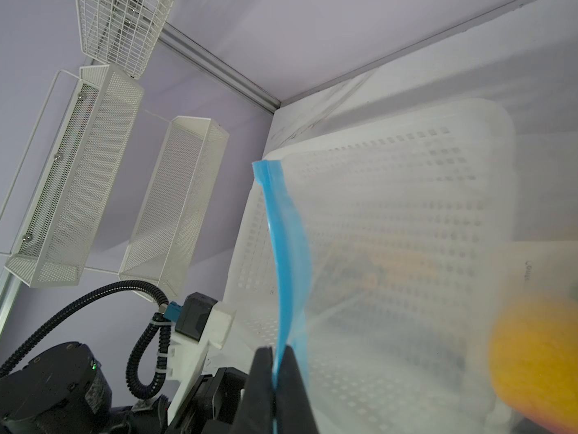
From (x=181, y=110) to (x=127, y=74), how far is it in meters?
0.202

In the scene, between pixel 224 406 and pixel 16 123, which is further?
pixel 16 123

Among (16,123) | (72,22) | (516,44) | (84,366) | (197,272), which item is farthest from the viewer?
(197,272)

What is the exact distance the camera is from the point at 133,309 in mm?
593

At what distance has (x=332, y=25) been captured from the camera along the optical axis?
443 millimetres

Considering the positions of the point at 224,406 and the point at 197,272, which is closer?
the point at 224,406

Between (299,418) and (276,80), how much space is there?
0.673m

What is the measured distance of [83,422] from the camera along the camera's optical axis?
0.196m

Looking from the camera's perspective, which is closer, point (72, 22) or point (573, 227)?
point (573, 227)

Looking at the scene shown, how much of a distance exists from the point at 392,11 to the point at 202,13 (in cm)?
34.9

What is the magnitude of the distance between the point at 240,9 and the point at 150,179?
0.356 meters

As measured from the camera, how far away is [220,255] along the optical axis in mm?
706

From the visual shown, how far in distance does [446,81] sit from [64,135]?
2.053 feet

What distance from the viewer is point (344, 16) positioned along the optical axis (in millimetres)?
423

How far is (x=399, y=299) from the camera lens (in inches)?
12.97

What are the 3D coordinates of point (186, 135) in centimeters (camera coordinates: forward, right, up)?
(59.5, -23.1, 17.3)

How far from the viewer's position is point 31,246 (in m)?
0.461

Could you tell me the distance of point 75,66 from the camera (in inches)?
19.03

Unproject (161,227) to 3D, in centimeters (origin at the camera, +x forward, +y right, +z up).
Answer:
(58.2, -27.8, -2.1)

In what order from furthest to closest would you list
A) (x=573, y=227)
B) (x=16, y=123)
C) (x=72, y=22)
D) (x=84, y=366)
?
(x=72, y=22) → (x=16, y=123) → (x=573, y=227) → (x=84, y=366)

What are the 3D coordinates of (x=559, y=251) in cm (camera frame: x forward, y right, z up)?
(24.3, 22.2, -2.6)

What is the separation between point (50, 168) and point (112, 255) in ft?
0.618

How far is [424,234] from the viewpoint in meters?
0.322
